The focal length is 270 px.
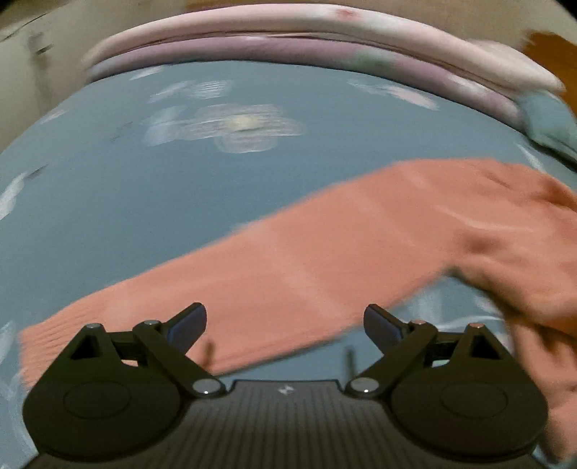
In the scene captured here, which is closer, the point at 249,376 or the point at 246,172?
the point at 249,376

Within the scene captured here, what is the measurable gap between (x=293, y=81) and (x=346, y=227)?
1.526 feet

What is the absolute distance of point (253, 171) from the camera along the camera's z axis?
0.308 metres

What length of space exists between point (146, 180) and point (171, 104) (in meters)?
0.254

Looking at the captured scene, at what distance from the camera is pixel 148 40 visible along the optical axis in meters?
0.651

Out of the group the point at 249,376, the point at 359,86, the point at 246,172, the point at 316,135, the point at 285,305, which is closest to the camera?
the point at 249,376

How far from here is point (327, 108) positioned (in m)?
0.449

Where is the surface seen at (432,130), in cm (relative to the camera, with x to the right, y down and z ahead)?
(29.1, -22.0, 44.3)

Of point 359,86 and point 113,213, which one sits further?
point 359,86

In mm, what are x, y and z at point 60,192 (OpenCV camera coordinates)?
(-322, -71, 276)

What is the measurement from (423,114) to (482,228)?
359 mm

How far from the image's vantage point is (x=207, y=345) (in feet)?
0.577

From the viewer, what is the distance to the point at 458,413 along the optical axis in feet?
0.137

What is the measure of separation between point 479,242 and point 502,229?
9.3cm

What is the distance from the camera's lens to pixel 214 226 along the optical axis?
250mm

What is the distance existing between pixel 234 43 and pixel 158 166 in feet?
1.987

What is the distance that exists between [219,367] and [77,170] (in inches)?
14.35

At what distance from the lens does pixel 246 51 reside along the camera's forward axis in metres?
0.652

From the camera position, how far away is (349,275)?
0.708ft

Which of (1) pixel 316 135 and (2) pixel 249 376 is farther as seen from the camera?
(1) pixel 316 135

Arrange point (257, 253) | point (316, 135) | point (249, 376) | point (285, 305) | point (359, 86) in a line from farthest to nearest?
point (359, 86)
point (316, 135)
point (257, 253)
point (285, 305)
point (249, 376)

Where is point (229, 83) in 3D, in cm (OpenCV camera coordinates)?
(-12.6, -35.3, 51.7)

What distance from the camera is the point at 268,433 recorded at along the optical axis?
4.5 centimetres
